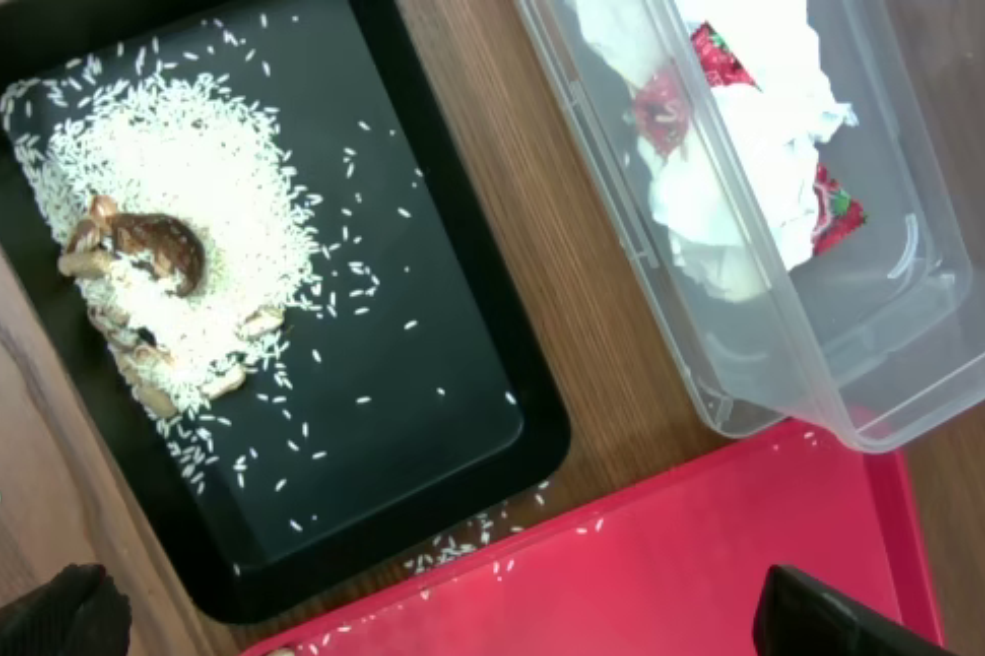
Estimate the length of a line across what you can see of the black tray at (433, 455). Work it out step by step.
Actual span ≈ 19.3 cm
Edges: (58, 346), (454, 148)
Span in pixels = √((454 - 58)² + (346 - 148)²) = 443 px
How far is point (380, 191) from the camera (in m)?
0.32
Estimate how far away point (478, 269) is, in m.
0.33
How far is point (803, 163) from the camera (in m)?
0.32
